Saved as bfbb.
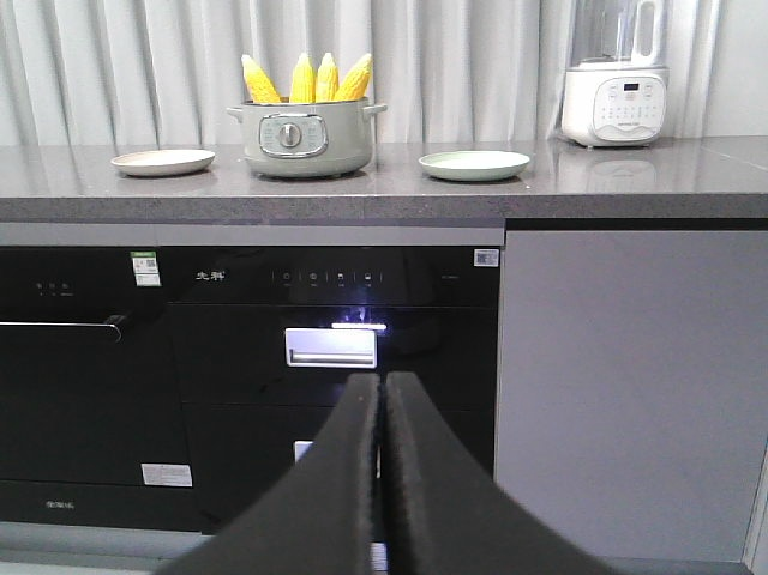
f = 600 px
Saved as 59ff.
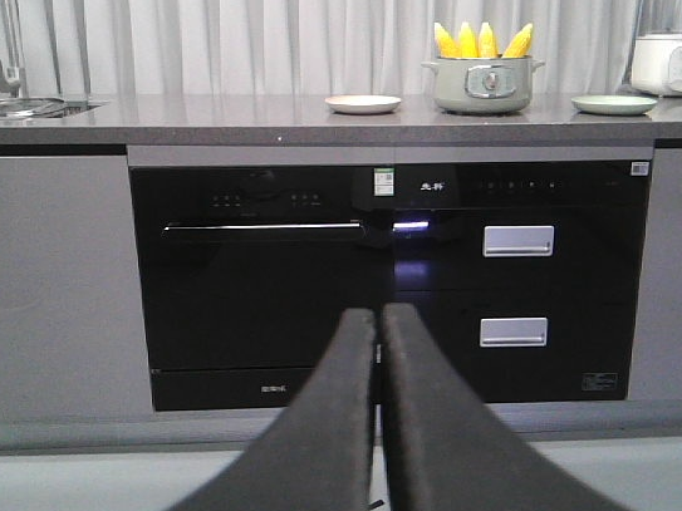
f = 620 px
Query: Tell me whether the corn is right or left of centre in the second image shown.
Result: right
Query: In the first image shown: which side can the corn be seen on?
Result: left
